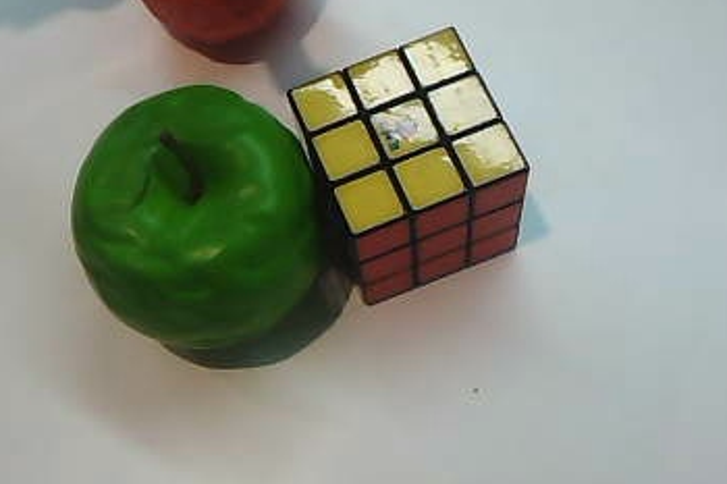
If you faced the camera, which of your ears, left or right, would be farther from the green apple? left
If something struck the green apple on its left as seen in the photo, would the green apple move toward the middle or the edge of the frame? the middle
